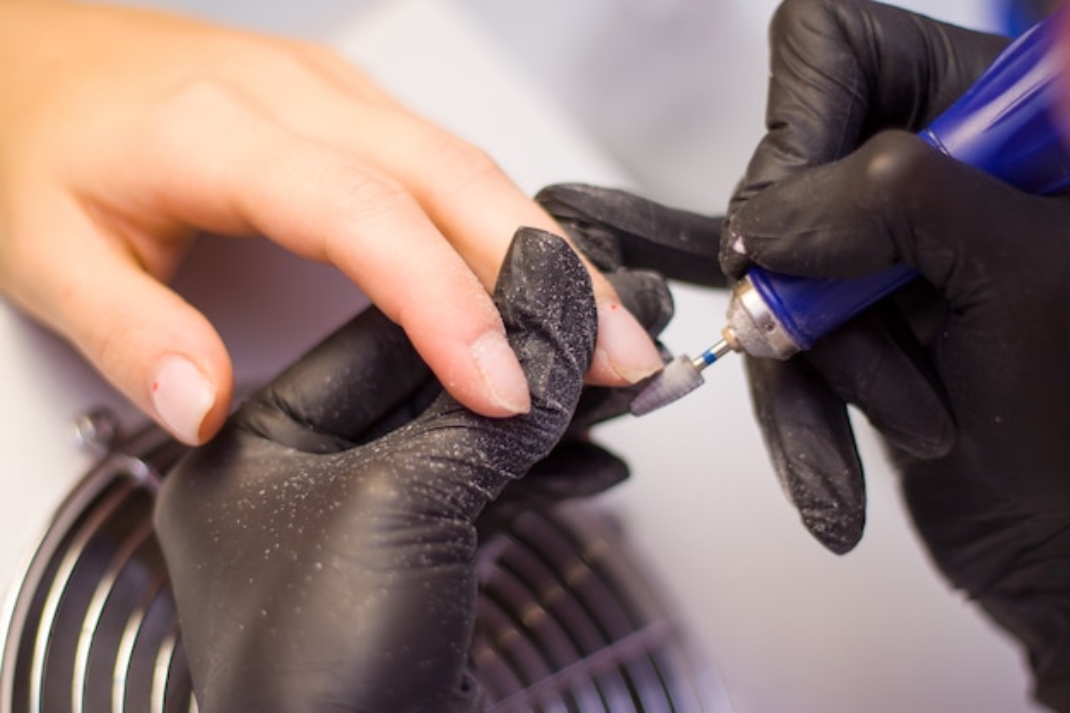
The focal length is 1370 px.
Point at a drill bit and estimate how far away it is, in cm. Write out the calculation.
Position in the image: (676, 380)
Edge pixels: (631, 411), (727, 342)
Apparent size = √((727 − 631)² + (411 − 342)²) = 118 px
True size ≈ 2.3 cm
Depth = focal length × true size / apparent size = 1370 × 2.3 / 118 = 26.7 cm
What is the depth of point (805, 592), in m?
0.32
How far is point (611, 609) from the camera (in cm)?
30.5
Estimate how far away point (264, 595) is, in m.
0.24
